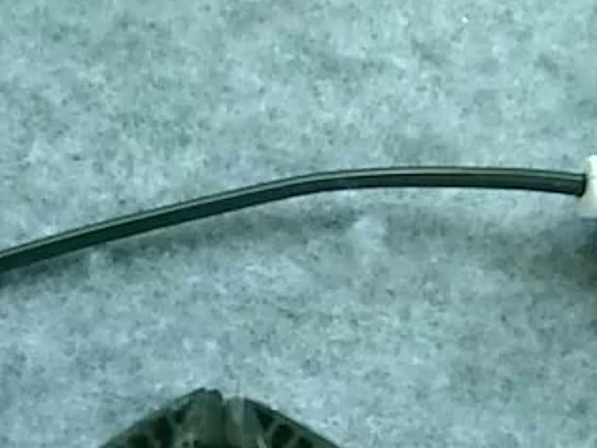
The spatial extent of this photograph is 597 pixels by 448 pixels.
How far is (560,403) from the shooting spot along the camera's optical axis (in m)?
0.15

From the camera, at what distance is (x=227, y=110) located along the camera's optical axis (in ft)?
0.51

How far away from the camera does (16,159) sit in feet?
0.49

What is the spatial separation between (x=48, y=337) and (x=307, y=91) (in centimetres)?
6.3

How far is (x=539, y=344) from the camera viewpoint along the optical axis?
150mm

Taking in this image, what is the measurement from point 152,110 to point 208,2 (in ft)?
0.08

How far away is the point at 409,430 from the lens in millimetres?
145

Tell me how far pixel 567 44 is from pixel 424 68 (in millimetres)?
28

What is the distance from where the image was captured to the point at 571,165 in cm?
15.8

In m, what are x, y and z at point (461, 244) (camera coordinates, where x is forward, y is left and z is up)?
(0.153, -0.029, -0.004)

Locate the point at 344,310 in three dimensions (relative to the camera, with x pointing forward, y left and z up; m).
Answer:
(0.149, -0.008, -0.015)

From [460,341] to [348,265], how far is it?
0.02 metres

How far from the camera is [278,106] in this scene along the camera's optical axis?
0.508 feet

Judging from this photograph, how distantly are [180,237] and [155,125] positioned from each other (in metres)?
0.02

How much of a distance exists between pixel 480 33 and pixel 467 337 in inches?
2.25

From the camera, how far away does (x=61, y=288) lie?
0.14 m

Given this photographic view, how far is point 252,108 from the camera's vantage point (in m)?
0.15

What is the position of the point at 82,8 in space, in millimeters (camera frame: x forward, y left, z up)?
(155, 39, 39)
